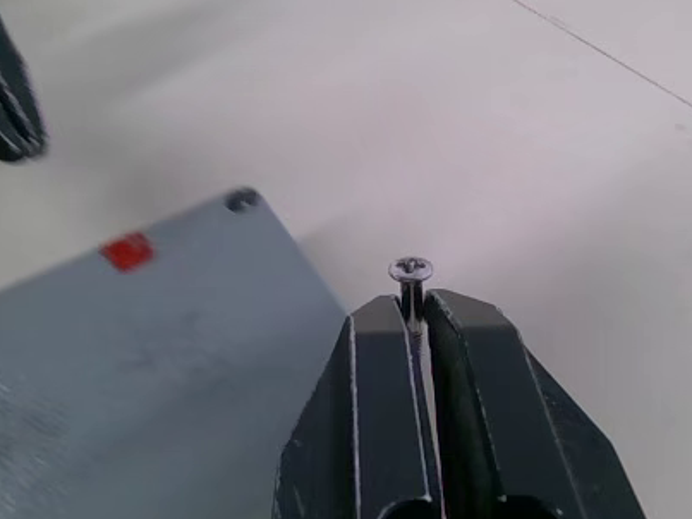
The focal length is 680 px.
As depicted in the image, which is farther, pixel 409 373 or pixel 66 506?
pixel 66 506

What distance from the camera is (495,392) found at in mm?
69

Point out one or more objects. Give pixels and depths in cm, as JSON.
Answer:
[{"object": "small screw", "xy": [409, 274], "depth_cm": 11.3}]

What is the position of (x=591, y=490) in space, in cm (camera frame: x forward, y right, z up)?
(6.2, 2.3, -2.2)

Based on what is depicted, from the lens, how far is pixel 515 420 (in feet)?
0.22

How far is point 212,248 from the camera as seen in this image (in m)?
0.15

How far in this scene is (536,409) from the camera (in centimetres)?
6.8

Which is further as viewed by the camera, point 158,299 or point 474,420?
point 158,299

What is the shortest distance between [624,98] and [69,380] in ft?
0.78

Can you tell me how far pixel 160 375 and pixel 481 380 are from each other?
0.07m

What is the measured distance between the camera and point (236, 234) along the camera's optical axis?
0.15m

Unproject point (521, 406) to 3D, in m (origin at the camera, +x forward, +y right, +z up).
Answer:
(0.068, 0.018, -0.015)

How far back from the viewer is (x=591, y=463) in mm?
65

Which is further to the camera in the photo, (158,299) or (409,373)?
(158,299)

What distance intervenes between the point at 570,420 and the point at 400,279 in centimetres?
4.6

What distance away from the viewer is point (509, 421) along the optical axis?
2.60 inches

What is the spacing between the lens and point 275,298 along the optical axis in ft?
0.45

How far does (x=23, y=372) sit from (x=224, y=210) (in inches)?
2.15
